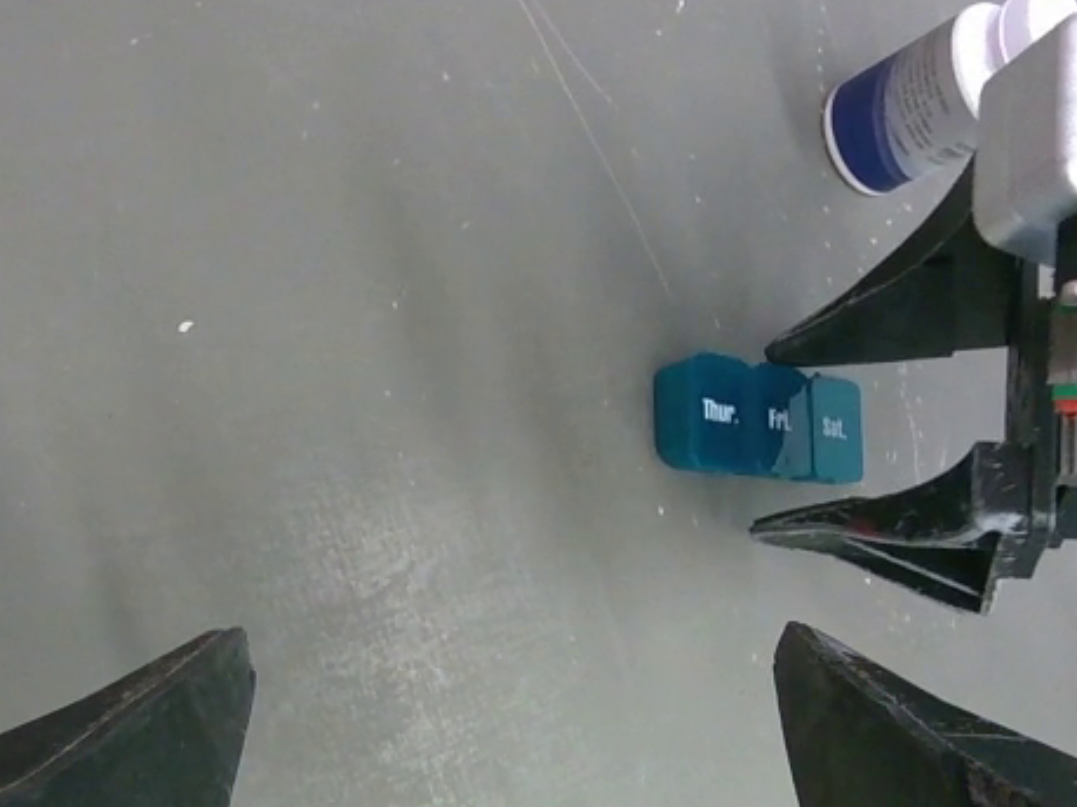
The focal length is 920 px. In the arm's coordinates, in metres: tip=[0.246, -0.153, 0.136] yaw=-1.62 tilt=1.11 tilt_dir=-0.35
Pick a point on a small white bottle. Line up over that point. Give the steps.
Small white bottle: at (901, 121)
Spot straight below the gripper: (288, 661)
Error right in the picture ~ 0.223 m
Error up in the picture ~ 0.211 m
Picture right, in the arm's axes = (cos(yaw), sin(yaw)) = (cos(-1.62), sin(-1.62)) = (-0.049, -0.999)
Picture up, in the arm's axes = (-sin(yaw), cos(yaw)) = (0.999, -0.049)
Move = error right * picture right + error up * picture up = 0.223 * (-0.049, -0.999) + 0.211 * (0.999, -0.049) = (0.200, -0.233) m
Goal = tip + move = (0.246, -0.153) + (0.200, -0.233) = (0.446, -0.386) m
Length of the move = sqrt(0.200**2 + (-0.233)**2) = 0.307 m
Lined up before the move (within 0.02 m)? 0.307 >= 0.02, so no
